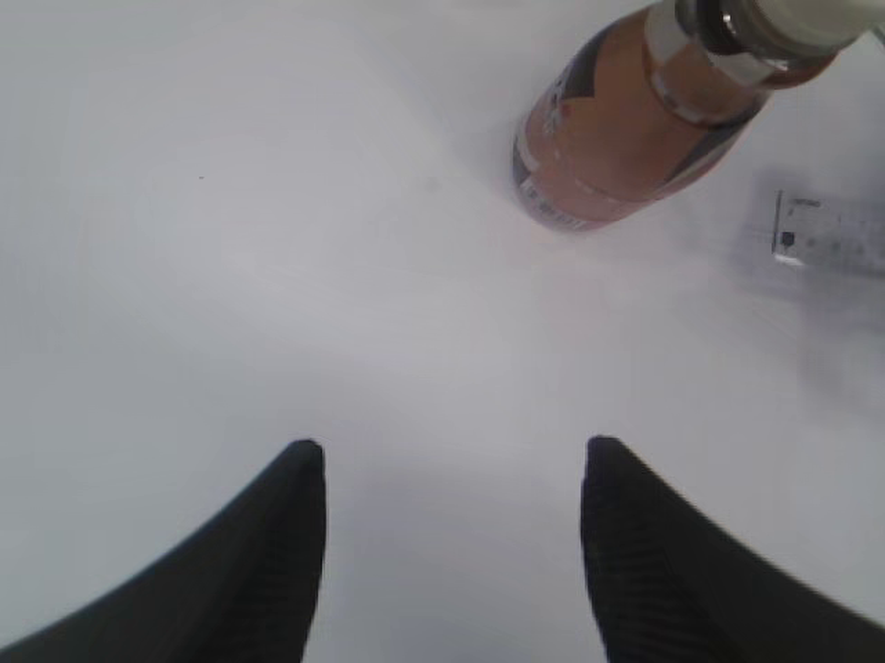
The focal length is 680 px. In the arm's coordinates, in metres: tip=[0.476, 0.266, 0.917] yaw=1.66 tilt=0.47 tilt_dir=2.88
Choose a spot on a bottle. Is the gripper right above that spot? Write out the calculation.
Bottle: pixel (661, 93)
Spot straight below the gripper: (384, 418)
Offset right in the picture ≈ 0.061 m
Offset up in the picture ≈ 0.092 m
Picture right, in the arm's axes = (cos(yaw), sin(yaw)) = (cos(1.66), sin(1.66)) = (-0.089, 0.996)
Picture up, in the arm's axes = (-sin(yaw), cos(yaw)) = (-0.996, -0.089)
Move = offset right × picture right + offset up × picture up = 0.061 × (-0.089, 0.996) + 0.092 × (-0.996, -0.089) = (-0.097, 0.053) m
New position = tip + move = (0.476, 0.266) + (-0.097, 0.053) = (0.379, 0.319) m
Length of the move = √((-0.097)² + 0.053²) = 0.111 m
Lined up (within 0.02 m)? 0.111 ≥ 0.02, so no
